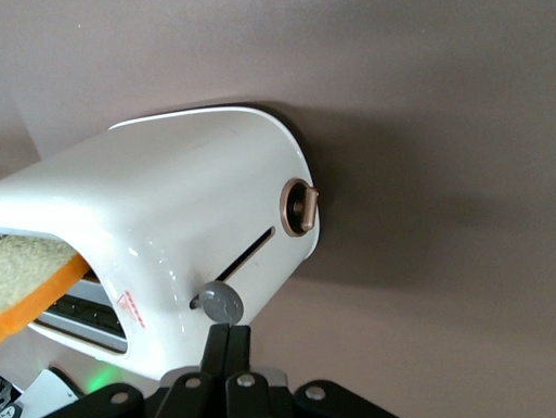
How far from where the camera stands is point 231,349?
134 mm

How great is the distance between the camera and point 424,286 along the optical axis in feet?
1.02

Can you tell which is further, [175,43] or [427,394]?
[427,394]

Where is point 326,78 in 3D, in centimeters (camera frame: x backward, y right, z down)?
(-27.4, 3.2, -8.6)

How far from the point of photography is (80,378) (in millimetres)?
852

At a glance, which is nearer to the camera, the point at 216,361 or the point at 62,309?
the point at 216,361

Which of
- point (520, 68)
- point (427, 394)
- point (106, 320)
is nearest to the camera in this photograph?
point (520, 68)

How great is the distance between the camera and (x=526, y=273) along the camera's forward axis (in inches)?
10.59

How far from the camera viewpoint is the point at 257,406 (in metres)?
0.10

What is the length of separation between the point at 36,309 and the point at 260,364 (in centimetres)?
29.4

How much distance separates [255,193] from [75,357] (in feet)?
2.45

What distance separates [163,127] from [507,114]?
224 millimetres

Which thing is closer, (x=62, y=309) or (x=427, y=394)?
(x=62, y=309)

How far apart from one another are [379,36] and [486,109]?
0.240ft

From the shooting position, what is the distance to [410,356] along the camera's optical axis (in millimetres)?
352

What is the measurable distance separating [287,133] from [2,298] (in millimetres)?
199

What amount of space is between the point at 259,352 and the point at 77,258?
0.892ft

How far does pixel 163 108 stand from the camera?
0.36 m

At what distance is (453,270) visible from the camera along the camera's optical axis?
0.964 feet

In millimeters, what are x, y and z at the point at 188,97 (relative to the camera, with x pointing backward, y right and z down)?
(-341, -75, -93)

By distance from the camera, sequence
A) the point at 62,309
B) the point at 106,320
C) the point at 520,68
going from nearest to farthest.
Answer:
the point at 520,68 < the point at 106,320 < the point at 62,309

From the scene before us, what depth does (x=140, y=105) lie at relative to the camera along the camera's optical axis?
37.5 centimetres

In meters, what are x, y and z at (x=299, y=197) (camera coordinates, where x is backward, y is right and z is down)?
(-0.282, 0.014, -0.008)
